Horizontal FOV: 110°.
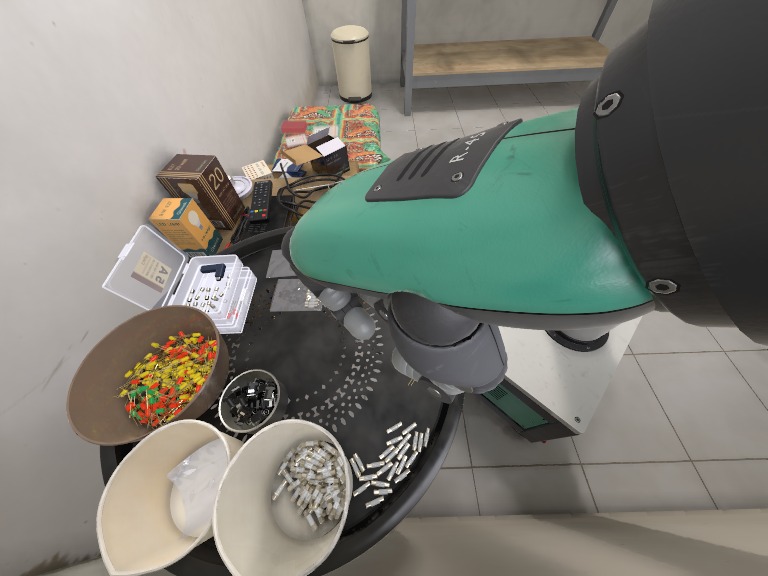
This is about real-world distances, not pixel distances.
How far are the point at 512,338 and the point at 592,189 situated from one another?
680 millimetres

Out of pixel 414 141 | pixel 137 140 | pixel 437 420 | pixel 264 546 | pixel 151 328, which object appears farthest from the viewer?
pixel 414 141

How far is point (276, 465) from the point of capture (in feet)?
0.988

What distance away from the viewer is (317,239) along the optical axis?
98mm

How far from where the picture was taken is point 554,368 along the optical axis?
0.611m

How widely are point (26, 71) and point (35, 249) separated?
249 millimetres

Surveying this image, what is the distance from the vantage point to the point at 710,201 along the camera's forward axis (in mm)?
33

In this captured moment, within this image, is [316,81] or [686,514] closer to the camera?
[686,514]

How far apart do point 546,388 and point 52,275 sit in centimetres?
89.5

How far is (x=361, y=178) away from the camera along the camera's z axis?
0.104 m

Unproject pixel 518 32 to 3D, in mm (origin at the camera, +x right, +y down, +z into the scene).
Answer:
(967, -1836, 1949)

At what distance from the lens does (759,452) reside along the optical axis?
2.498 feet

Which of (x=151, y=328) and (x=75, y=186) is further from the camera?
(x=75, y=186)

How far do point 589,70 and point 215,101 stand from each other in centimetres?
214.3

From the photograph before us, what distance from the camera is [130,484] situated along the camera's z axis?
257mm

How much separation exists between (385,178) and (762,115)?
0.074 m

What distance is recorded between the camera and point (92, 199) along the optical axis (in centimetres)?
45.9

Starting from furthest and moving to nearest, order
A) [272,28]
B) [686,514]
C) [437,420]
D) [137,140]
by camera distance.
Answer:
[272,28] → [686,514] → [137,140] → [437,420]

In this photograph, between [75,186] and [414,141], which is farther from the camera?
[414,141]

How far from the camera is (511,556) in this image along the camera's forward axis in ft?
1.292

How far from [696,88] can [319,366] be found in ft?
1.265

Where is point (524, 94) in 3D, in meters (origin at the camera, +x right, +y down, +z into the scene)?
(1.038, -1.430, 2.004)

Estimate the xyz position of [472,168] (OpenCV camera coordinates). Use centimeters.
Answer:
(2.1, -2.8, 6.4)
